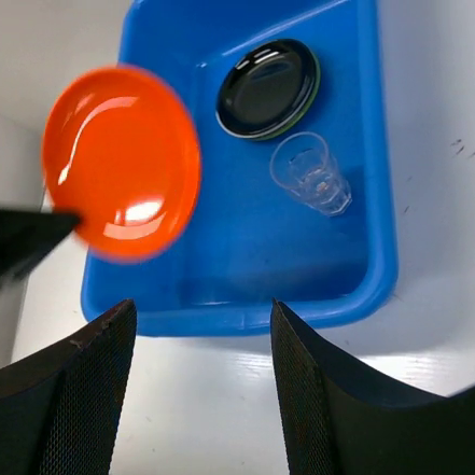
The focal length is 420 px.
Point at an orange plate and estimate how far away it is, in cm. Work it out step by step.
Location: (121, 144)
Edge pixels: (121, 67), (121, 260)
Size in pixels = 260 − 67 = 193 px
Actual size ≈ 15.0 cm
Depth = focal length × actual size / size in pixels = 420 × 15.0 / 193 = 32.6 cm
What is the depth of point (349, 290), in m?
0.473
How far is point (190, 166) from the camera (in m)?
0.313
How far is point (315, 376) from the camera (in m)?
0.083
